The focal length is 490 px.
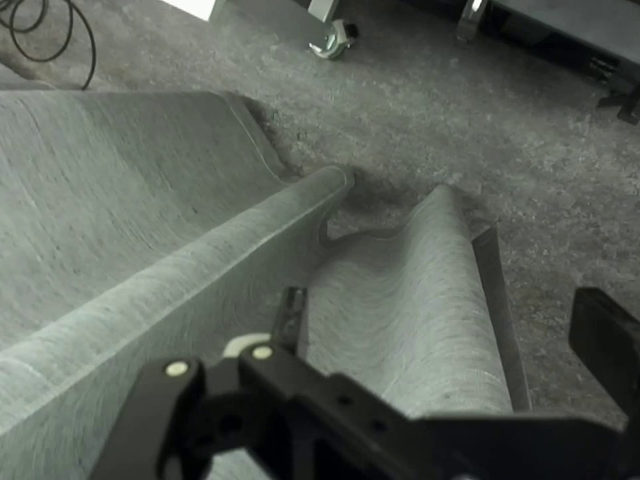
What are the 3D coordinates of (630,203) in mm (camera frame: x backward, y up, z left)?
(-1168, 89, -762)

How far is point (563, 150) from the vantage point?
3.866 feet

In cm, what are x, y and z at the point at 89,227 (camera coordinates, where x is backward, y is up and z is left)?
(-64.4, 1.7, 29.6)

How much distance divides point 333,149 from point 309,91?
164mm

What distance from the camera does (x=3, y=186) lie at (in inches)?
22.46

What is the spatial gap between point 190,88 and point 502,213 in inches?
36.08

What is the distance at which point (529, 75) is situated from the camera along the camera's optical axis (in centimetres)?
115.8

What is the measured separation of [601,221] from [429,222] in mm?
612

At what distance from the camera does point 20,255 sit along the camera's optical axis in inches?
21.51

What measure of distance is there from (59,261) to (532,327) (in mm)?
1196

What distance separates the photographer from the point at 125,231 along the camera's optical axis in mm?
690

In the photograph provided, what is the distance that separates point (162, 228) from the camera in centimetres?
75.6

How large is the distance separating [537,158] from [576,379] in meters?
0.644

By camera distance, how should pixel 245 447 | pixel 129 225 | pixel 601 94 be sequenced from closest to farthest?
pixel 245 447
pixel 129 225
pixel 601 94

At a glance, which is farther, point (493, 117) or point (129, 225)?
point (493, 117)

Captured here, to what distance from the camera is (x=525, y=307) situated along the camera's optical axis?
1297 mm

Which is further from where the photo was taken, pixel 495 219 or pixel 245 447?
pixel 495 219

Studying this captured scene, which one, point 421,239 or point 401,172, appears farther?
point 401,172

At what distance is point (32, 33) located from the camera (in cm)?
147.7

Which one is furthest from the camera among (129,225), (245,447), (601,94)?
(601,94)

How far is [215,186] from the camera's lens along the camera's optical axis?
3.124 ft

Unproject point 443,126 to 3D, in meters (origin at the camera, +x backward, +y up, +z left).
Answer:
(-1.236, 0.290, -0.316)

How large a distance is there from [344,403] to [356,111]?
1.251 meters
